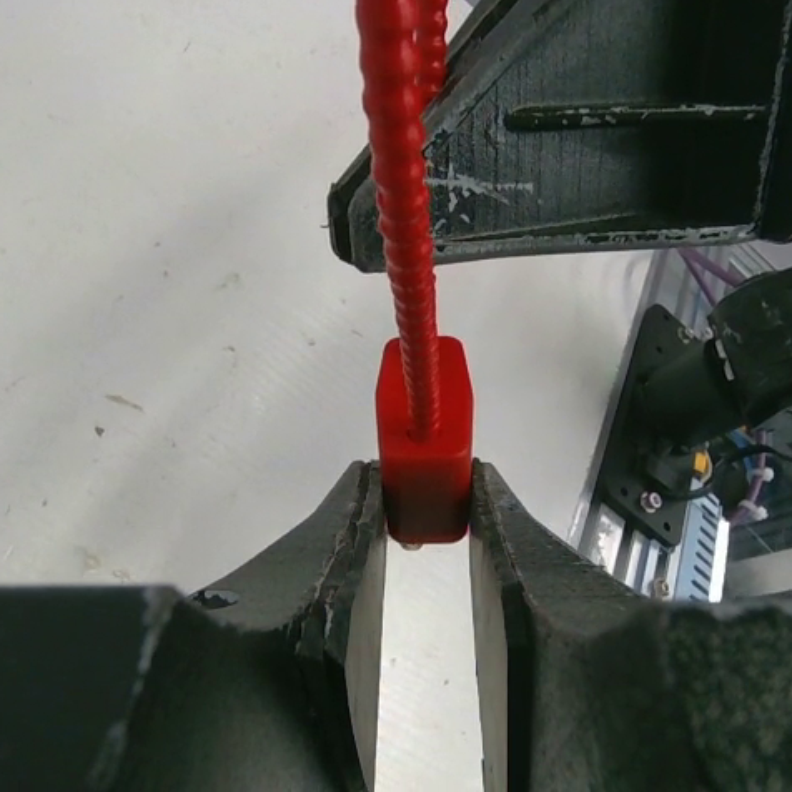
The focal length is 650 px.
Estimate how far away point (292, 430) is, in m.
0.315
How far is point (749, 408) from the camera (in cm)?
38.7
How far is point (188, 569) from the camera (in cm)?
26.5
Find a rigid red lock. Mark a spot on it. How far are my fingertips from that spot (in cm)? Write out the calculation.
Where the fingertips would meet: at (430, 478), depth ~ 14.9 cm
Rigid red lock: at (426, 475), depth ~ 12.6 cm
Ahead = object depth - fingertip depth = 12.6 - 14.9 = -2.3 cm
Right of the fingertips ~ -0.1 cm
Down from the fingertips ~ -0.3 cm
Distance = sqrt(ahead**2 + right**2 + down**2) = sqrt((-2.3)**2 + (-0.1)**2 + (-0.3)**2) = 2.3 cm
